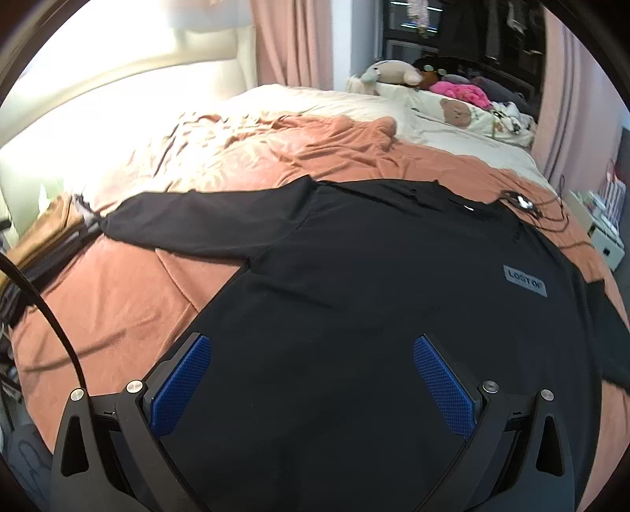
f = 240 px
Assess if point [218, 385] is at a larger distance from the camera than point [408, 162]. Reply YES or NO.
NO
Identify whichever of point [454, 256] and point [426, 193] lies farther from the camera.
point [426, 193]
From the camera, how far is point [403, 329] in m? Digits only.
0.275
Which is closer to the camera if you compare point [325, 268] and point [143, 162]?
point [325, 268]
